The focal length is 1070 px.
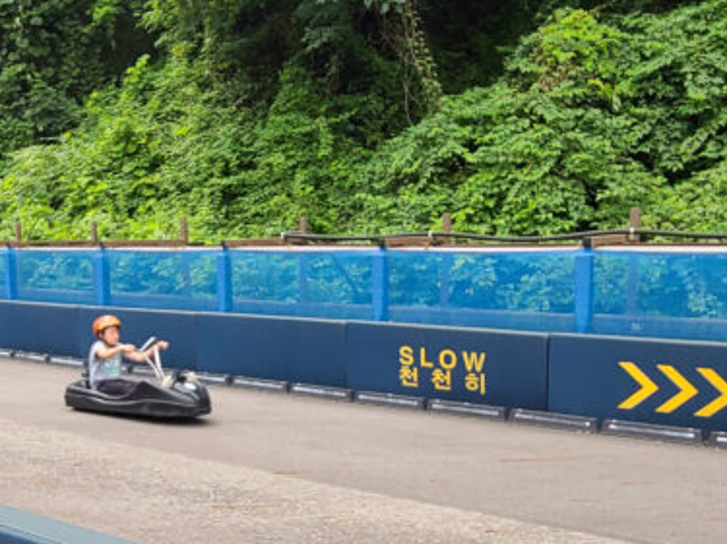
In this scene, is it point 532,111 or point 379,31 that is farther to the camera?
point 379,31

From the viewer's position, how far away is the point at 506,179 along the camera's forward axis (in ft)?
64.1

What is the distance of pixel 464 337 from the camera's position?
12268 millimetres

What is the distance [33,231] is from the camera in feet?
85.9

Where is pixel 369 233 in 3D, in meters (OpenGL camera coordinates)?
(0.07, 0.73, -20.46)

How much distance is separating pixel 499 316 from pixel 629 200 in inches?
279

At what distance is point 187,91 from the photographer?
27.1 metres

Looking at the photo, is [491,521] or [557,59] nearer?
[491,521]

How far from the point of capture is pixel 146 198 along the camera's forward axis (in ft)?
83.3

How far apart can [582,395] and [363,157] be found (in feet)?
40.1

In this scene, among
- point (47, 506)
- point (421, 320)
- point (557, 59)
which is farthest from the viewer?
point (557, 59)

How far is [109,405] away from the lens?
11188 mm

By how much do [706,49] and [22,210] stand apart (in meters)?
16.6

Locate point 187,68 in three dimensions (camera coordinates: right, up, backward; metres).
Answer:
(-4.63, 5.32, -27.60)

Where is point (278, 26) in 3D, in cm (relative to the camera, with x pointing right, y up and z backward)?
(-197, 559, -2424)

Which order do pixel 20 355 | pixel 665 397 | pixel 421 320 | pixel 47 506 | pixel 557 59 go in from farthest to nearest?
pixel 557 59
pixel 20 355
pixel 421 320
pixel 665 397
pixel 47 506

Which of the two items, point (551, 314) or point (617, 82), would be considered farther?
point (617, 82)

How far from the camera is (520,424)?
38.1 feet

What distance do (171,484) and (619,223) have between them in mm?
12545

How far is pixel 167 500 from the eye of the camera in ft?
24.3

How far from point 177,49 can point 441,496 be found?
72.2 ft

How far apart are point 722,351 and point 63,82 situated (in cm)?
2508

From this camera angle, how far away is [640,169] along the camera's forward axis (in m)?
19.2
